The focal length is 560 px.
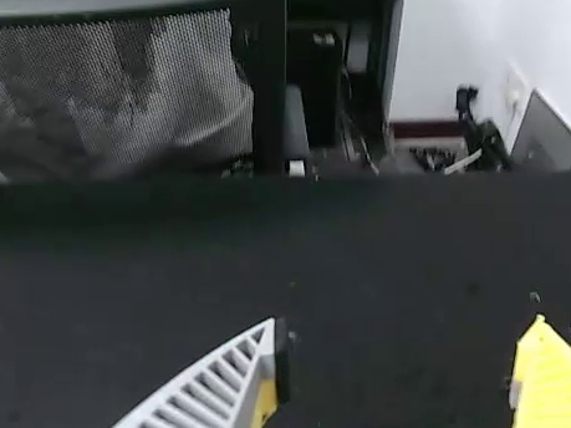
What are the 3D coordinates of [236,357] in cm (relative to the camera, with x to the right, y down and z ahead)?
(-0.9, 2.8, 10.9)

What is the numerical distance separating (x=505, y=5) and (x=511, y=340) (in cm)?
133.7

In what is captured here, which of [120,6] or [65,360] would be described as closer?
[65,360]

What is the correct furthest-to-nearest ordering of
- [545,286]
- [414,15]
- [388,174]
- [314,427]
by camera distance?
[414,15] → [388,174] → [545,286] → [314,427]

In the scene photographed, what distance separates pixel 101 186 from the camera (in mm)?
503

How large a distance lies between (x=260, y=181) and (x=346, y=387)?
0.217 m

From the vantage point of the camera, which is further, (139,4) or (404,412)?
(139,4)

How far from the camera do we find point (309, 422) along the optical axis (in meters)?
0.334

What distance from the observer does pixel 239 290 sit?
0.412 metres

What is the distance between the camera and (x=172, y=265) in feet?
1.419

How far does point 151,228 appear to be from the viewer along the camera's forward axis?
463 millimetres

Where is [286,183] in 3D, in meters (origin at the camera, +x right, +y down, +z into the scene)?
(0.001, -0.027, 0.505)

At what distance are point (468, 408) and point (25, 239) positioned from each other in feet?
1.146

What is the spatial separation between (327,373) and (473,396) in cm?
9.2

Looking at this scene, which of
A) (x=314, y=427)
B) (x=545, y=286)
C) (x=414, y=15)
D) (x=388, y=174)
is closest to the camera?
(x=314, y=427)

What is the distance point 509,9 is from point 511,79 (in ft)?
0.579

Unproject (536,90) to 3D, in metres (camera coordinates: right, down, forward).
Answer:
(0.607, -0.299, 1.358)

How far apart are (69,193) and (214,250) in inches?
5.78

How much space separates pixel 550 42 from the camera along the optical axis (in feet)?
4.236

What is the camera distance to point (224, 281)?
0.419 meters

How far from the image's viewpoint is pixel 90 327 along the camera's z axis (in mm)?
390

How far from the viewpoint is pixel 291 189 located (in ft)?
1.632

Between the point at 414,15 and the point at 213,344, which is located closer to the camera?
the point at 213,344
